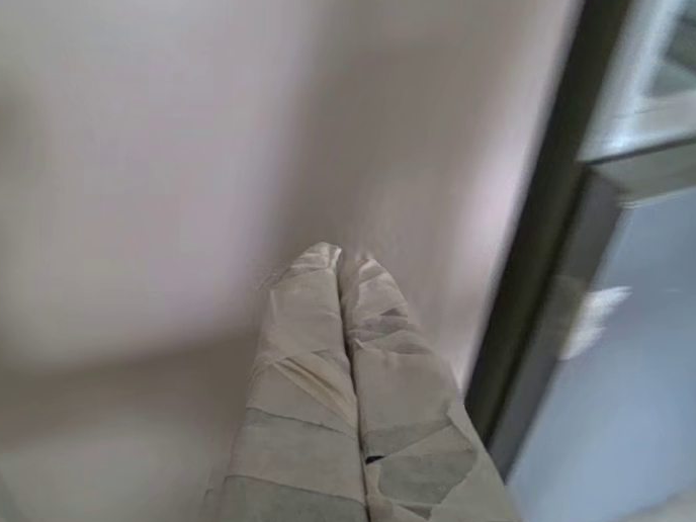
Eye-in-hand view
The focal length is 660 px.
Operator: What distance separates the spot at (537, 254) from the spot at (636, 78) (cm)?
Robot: 18.8 cm
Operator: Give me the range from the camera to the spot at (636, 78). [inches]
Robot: 23.2 in
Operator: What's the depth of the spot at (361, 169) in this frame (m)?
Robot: 0.537 m
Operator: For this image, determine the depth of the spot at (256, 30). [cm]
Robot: 42.5 cm
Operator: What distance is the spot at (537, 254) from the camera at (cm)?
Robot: 70.3 cm
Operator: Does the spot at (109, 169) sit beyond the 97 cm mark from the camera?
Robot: No
